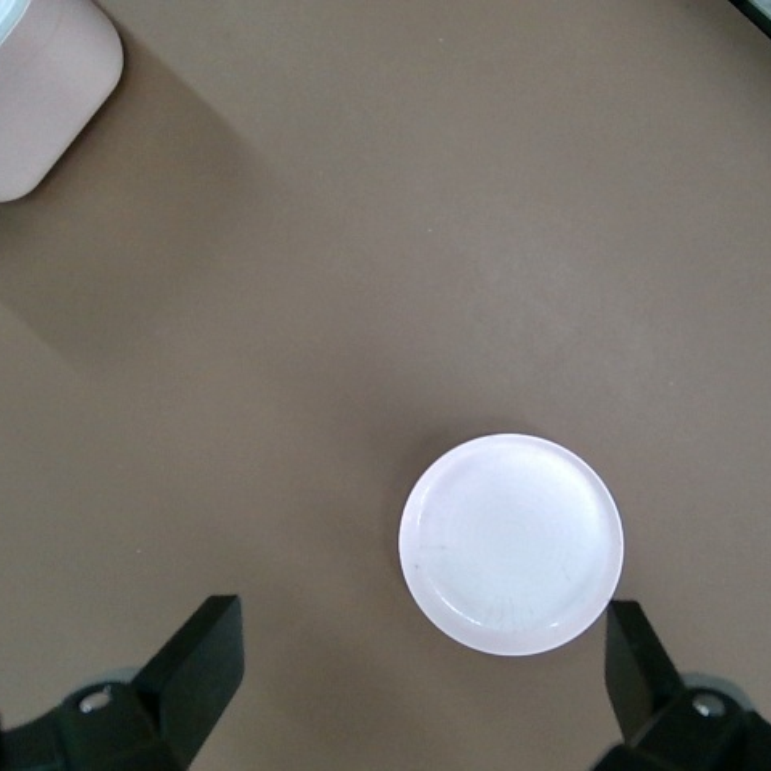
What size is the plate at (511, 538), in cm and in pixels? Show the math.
True size ≈ 18.4 cm
Opposite edges: (399, 544), (622, 544)
Apparent size = 622 - 399 = 223 px
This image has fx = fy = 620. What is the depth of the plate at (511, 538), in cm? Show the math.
Distance from the camera = focal length · true size / apparent size = 620 · 18.4 / 223 = 51.2 cm
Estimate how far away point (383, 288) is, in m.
0.532
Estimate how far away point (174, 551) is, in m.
0.552
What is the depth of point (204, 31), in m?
0.540
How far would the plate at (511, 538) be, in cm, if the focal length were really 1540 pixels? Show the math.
Distance from the camera = focal length · true size / apparent size = 1540 · 18.4 / 223 = 127.1 cm
